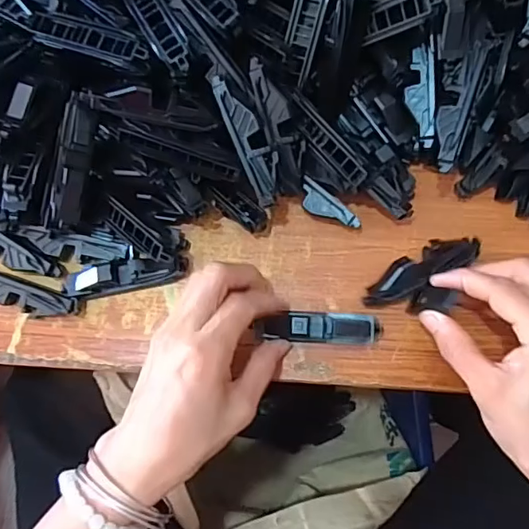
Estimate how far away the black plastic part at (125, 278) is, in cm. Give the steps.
Opposite edges: (62, 288), (188, 264)
Physical span ≈ 8.4 cm
Apparent span = √((188 - 62)² + (288 - 264)²) = 128 px
Focal length ≈ 510 px
Depth = focal length × physical span / apparent span = 510 × 8.4 / 128 = 33.5 cm
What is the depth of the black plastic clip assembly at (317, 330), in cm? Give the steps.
Opposite edges: (253, 325), (381, 331)
Physical span ≈ 8.0 cm
Apparent span = √((381 - 253)² + (331 - 325)²) = 128 px
Depth = focal length × physical span / apparent span = 510 × 8.0 / 128 = 31.9 cm
